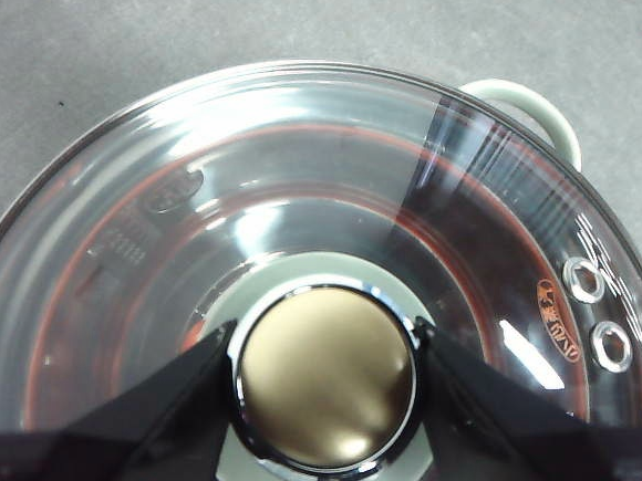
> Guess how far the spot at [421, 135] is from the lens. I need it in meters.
approximately 0.206 m
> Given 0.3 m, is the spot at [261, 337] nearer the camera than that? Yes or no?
yes
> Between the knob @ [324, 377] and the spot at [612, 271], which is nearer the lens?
the knob @ [324, 377]
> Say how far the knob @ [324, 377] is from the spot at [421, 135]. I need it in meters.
approximately 0.130 m
